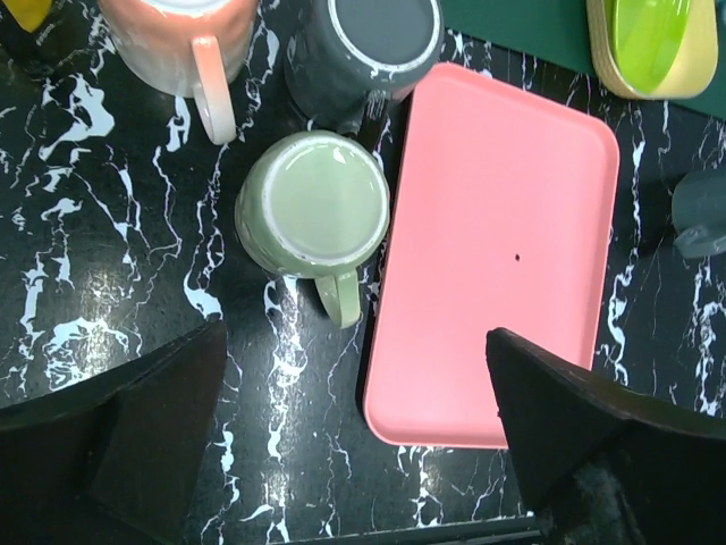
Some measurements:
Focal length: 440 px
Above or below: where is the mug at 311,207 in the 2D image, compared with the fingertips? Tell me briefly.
The mug at 311,207 appears above the fingertips in the 2D image.

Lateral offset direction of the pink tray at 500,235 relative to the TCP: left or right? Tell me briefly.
Right!

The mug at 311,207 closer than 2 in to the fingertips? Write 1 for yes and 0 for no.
0

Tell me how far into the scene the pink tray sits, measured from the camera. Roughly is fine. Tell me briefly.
Roughly 15 in from the viewpoint.

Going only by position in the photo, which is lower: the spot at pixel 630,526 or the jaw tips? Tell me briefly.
The spot at pixel 630,526 is lower in the photo.

